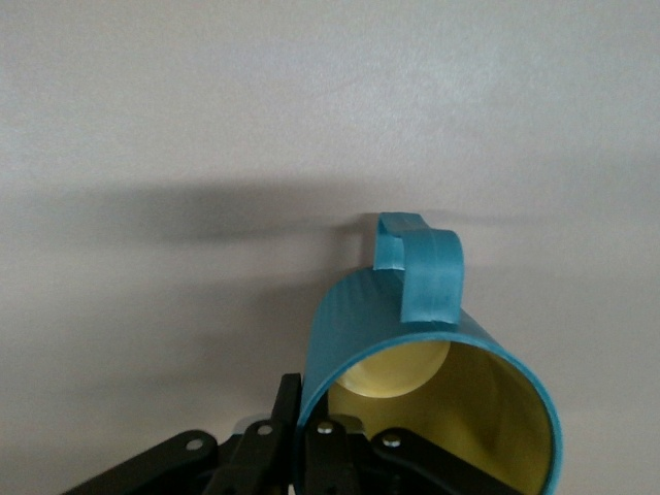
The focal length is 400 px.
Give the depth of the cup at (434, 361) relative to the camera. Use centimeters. 18.9 cm.
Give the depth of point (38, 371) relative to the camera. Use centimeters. 21.3 cm.
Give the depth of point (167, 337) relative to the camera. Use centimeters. 20.8 cm.
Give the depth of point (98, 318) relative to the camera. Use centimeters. 20.5 cm.
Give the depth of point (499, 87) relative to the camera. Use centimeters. 17.8 cm.
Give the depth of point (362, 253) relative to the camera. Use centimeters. 19.7 cm.
